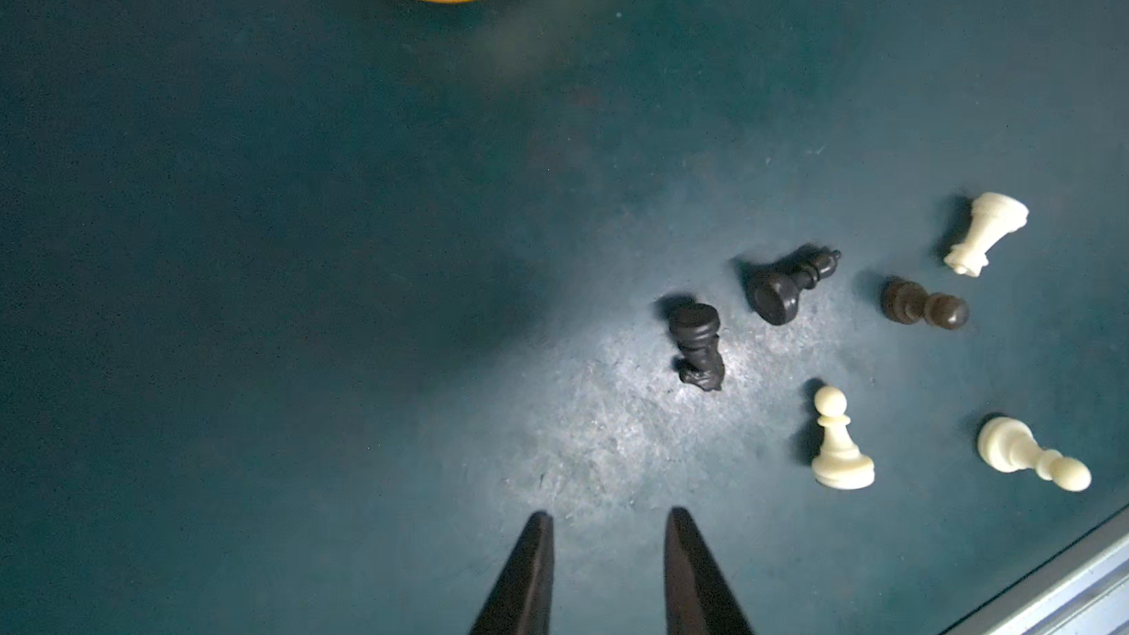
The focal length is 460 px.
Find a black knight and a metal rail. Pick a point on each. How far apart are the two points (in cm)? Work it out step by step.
Black knight: pixel (698, 346), depth: about 15.5 cm
Metal rail: pixel (1092, 597), depth: about 21.0 cm
Offset across the image: about 22.4 cm
Depth offset = 21.0 - 15.5 = 5.5 cm
Straight-line distance = sqrt(offset across the image^2 + depth offset^2) = sqrt(22.4^2 + 5.5^2) = 23.1 cm
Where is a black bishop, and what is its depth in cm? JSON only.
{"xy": [787, 285], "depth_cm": 15.4}
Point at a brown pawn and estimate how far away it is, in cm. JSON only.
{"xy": [922, 307], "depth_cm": 16.6}
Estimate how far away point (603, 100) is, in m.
0.15
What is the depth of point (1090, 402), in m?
0.20
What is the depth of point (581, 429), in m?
0.17
